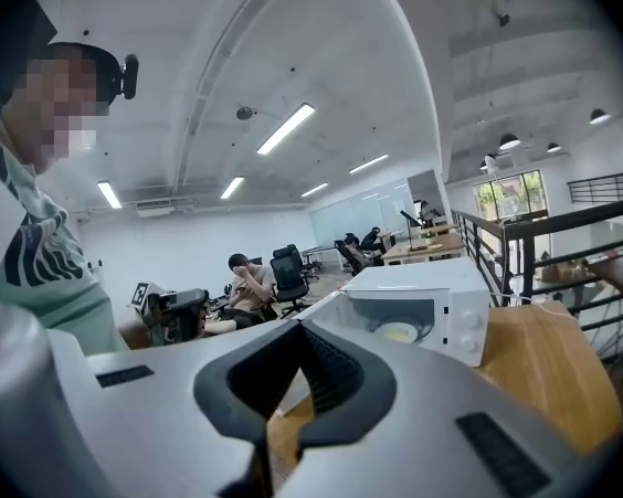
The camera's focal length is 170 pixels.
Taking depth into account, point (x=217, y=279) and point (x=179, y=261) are 1.24 metres apart.
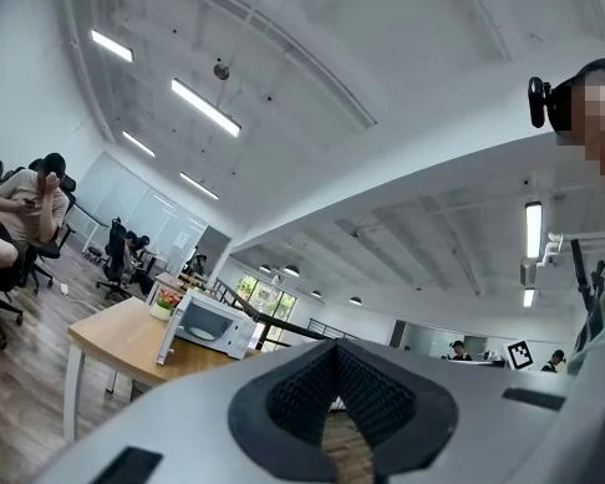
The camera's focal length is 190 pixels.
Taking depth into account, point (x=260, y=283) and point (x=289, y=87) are 6.24 metres apart.
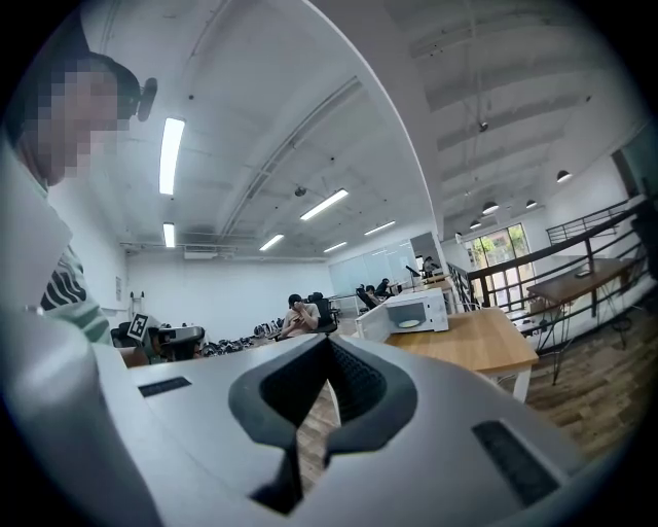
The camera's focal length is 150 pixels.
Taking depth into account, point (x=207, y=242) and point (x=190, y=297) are 1.76 metres apart.
